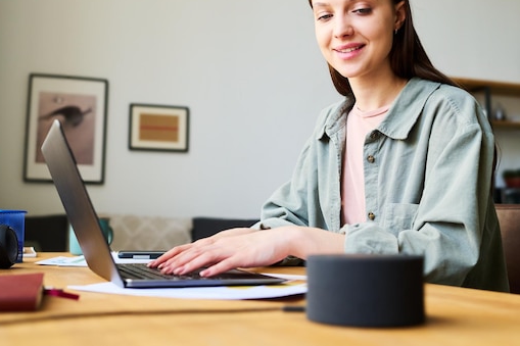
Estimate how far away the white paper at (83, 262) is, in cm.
123.3
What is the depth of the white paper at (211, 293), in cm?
71.3
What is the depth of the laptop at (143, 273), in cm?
82.7
